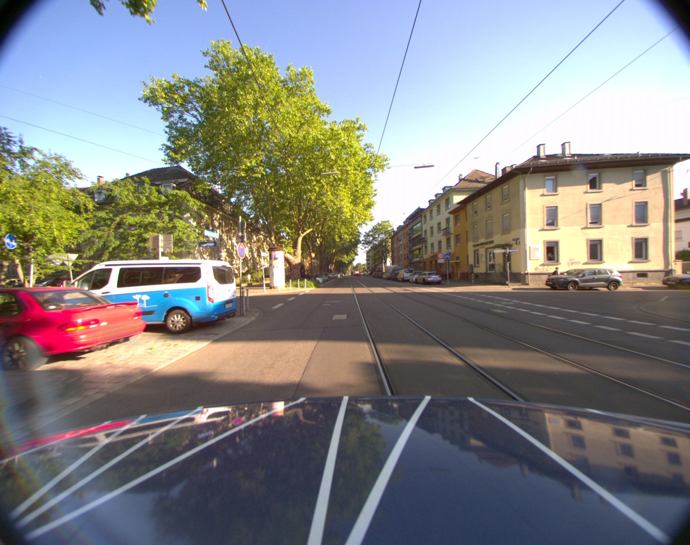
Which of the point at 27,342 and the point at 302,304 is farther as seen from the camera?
the point at 302,304

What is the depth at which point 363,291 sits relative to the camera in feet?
68.7

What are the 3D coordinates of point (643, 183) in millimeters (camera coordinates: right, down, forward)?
(24516, -7563, 20004)

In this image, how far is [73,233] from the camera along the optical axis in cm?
1196

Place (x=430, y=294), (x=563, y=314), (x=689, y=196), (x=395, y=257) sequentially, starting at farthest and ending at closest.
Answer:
(x=395, y=257)
(x=689, y=196)
(x=430, y=294)
(x=563, y=314)

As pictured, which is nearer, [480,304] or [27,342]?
[27,342]

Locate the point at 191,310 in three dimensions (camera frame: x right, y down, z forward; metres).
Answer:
(-4.23, 0.98, 6.63)

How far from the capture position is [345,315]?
9.59 m

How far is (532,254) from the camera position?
20.8 m

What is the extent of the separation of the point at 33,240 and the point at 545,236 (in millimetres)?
32591

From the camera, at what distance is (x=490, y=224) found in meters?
25.5

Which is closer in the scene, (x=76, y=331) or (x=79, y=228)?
(x=76, y=331)

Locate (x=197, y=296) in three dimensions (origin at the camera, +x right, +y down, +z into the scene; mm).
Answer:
(-4098, 590, 6658)

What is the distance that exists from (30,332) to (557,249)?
2884 cm

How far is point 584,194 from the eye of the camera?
20.3 meters

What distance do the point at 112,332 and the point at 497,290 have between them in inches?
838

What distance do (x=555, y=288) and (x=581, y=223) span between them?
21.9 ft

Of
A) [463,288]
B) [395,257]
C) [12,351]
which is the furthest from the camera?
[395,257]

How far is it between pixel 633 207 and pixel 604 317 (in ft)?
67.3

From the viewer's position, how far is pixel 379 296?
16363mm

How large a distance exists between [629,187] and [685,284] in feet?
28.1

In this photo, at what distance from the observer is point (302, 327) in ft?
25.5

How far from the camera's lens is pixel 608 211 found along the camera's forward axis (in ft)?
66.0
